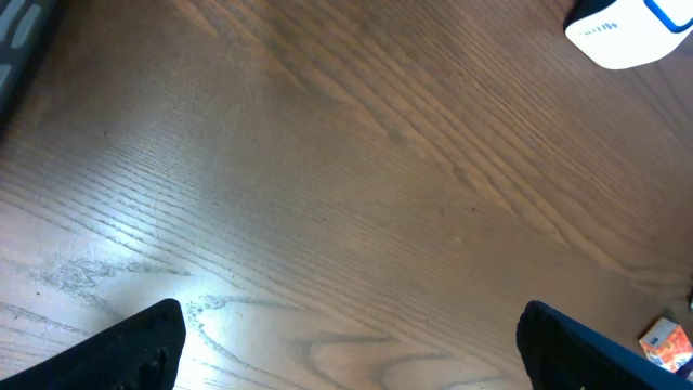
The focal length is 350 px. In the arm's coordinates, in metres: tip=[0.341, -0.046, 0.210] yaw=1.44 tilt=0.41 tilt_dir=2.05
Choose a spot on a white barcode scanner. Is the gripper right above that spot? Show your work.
White barcode scanner: at (626, 31)
Where the gripper would land: (260, 180)
Gap right in the picture ~ 0.328 m
Gap up in the picture ~ 0.132 m
Picture right, in the arm's axes = (cos(yaw), sin(yaw)) = (cos(1.44), sin(1.44)) = (0.130, 0.991)
Picture up, in the arm's axes = (-sin(yaw), cos(yaw)) = (-0.991, 0.130)
Move = gap right * picture right + gap up * picture up = 0.328 * (0.130, 0.991) + 0.132 * (-0.991, 0.130) = (-0.088, 0.342) m
New position = tip + move = (0.341, -0.046) + (-0.088, 0.342) = (0.253, 0.296) m
Length of the move = sqrt((-0.088)**2 + 0.342**2) = 0.353 m
Lined up (within 0.02 m)? 0.353 >= 0.02, so no
